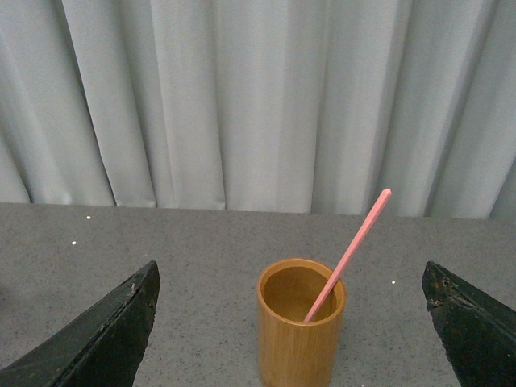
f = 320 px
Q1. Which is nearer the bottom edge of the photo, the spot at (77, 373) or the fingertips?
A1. The spot at (77, 373) is closer to the bottom edge than the fingertips.

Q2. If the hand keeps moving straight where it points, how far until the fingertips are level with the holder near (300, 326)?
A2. Roughly 10cm ahead of the tips.

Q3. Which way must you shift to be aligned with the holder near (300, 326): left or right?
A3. For the holder near (300, 326), it's right.

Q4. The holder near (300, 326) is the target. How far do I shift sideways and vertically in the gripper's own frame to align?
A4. Move the gripper 3cm right and 16cm down.

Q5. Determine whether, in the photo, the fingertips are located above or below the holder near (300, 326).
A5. In the photo, the fingertips are above the holder near (300, 326).

